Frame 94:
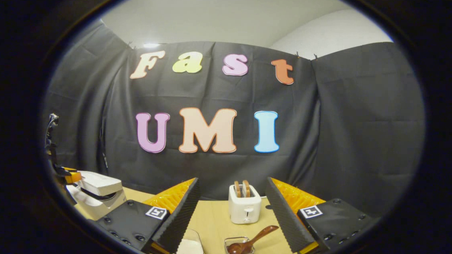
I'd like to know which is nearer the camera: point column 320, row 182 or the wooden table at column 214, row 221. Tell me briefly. The closer one is the wooden table at column 214, row 221.
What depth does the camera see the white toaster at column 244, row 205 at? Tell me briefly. Around 38.9 cm.
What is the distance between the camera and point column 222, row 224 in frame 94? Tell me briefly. It's roughly 38.9 cm from the lens.
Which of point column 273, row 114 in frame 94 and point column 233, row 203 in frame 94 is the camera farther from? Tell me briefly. Point column 273, row 114 in frame 94 is the farther one.
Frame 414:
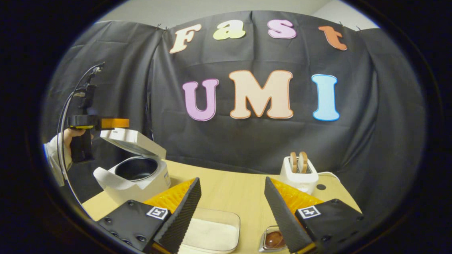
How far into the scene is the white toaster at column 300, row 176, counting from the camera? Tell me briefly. It's roughly 33.6 cm from the lens.
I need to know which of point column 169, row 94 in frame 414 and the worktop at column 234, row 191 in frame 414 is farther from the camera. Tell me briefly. Point column 169, row 94 in frame 414 is further.
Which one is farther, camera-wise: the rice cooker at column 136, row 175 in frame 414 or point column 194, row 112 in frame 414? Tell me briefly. It would be point column 194, row 112 in frame 414.
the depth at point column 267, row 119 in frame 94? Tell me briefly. 81.3 cm, roughly.
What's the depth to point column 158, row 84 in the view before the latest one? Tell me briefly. 77.1 cm or so.
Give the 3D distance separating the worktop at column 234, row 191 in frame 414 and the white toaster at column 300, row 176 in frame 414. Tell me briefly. I get 28.0 cm.
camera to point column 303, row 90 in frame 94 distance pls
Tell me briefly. The camera is 83.5 cm from point column 303, row 90 in frame 94.
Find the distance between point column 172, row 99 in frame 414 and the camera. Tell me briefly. Depth: 83.8 cm.
